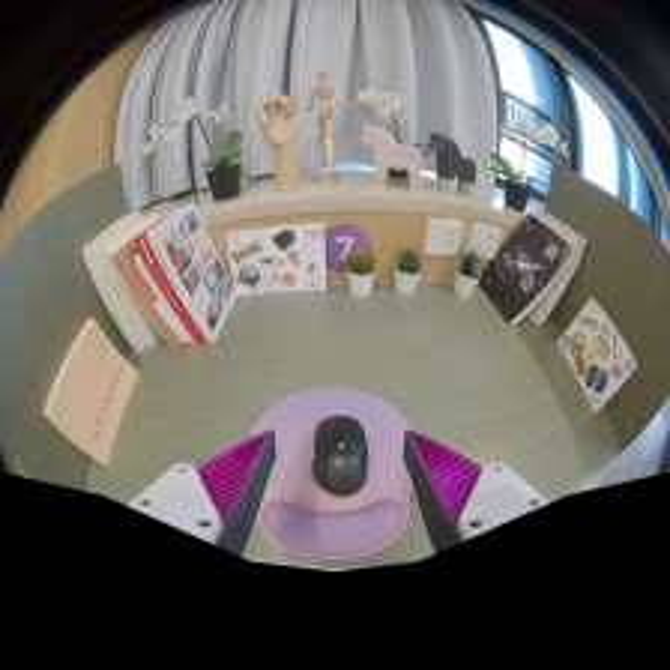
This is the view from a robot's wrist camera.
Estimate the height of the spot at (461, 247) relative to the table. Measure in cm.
About 10.1 centimeters.
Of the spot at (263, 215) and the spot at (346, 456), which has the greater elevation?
The spot at (263, 215).
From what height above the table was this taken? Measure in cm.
About 33.1 centimeters.
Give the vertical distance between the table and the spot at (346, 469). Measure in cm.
About 4.4 centimeters.
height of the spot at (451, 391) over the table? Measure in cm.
About 0.0 centimeters.
